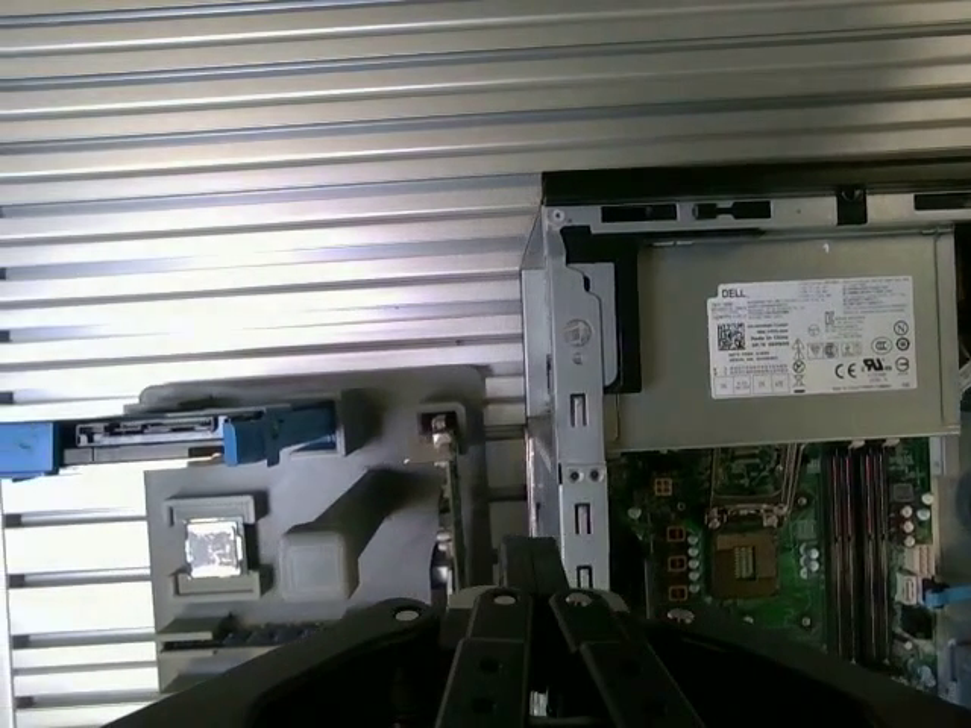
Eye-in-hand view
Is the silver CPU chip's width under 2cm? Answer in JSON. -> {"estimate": false}
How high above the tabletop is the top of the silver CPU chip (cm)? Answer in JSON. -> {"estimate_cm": 1.9}
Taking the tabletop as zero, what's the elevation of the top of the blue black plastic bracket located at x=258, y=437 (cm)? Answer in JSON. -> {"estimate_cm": 16.3}
